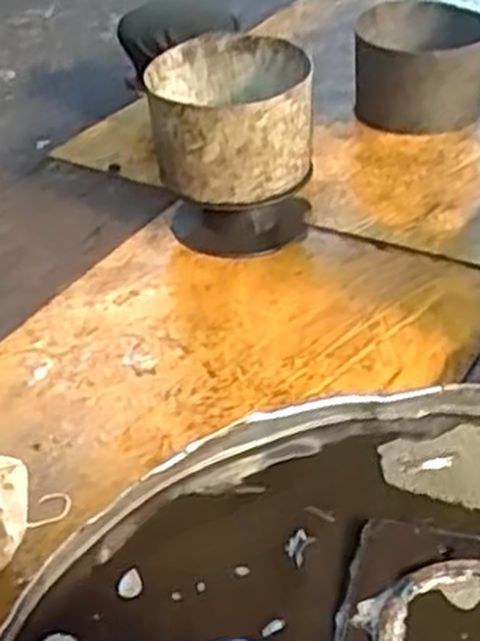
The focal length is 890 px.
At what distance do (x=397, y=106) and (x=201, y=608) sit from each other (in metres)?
1.550

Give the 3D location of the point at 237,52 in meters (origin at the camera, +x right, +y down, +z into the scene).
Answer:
(-0.006, -0.489, 1.661)

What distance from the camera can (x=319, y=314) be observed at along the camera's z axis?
146.3cm

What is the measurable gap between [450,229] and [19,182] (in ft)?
2.822

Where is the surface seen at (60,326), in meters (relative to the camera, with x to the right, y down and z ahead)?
(-0.294, 0.009, 1.443)

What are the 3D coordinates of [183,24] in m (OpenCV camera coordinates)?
(-0.118, -0.614, 1.880)

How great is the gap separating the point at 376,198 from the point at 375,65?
14.22 inches

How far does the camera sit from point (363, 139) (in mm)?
1956

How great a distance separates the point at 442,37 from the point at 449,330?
940 millimetres

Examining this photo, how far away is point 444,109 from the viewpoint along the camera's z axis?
75.86 inches

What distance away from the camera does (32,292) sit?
5.009 feet

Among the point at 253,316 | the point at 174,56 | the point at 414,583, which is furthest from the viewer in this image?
the point at 174,56

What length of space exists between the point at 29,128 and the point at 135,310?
29.06 inches

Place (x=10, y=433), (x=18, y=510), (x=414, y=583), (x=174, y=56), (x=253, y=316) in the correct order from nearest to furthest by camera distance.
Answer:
(x=414, y=583)
(x=18, y=510)
(x=10, y=433)
(x=253, y=316)
(x=174, y=56)

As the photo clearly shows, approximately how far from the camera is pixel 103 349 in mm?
1383

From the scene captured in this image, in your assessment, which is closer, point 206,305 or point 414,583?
point 414,583

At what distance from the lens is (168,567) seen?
56.6 centimetres

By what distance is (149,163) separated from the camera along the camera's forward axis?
6.249 ft

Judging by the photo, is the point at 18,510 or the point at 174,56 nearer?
the point at 18,510

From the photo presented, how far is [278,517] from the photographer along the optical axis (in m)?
0.587

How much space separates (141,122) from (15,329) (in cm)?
77.3

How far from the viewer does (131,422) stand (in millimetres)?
1274

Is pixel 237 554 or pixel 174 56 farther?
pixel 174 56
